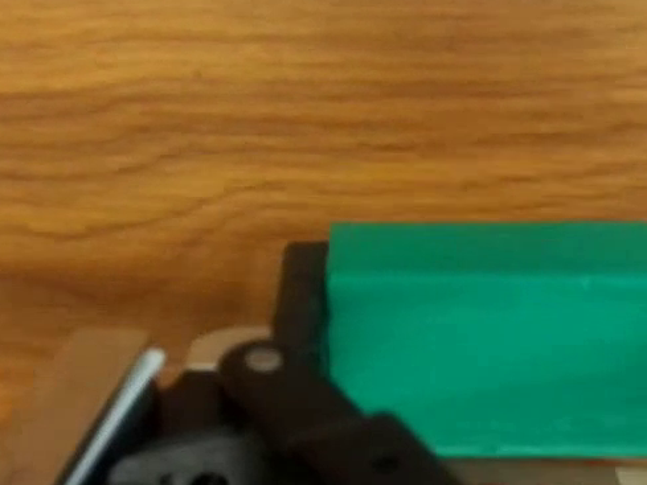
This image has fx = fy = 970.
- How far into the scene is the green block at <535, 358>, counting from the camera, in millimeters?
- about 147 millimeters
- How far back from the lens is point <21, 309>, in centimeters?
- about 22.9 centimeters
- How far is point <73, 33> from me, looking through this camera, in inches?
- about 8.2 inches
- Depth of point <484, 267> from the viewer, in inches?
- about 5.9 inches
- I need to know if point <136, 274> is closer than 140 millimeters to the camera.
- no
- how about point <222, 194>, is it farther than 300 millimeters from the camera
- no
